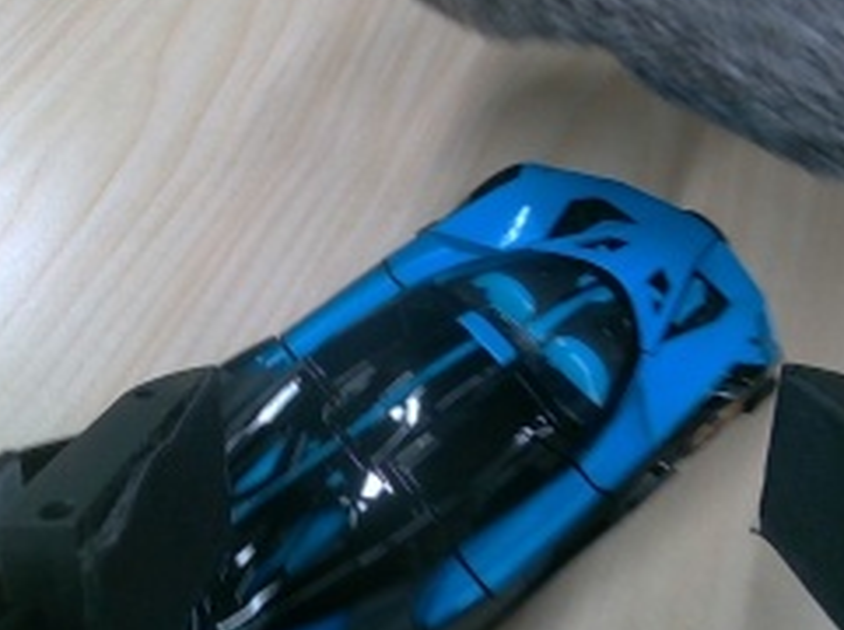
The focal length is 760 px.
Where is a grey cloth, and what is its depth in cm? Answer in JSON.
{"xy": [772, 33], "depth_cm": 13.0}
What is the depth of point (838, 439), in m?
0.082
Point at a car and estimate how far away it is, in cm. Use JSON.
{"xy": [464, 414], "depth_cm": 11.9}
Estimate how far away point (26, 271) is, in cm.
18.1
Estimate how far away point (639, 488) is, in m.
0.127
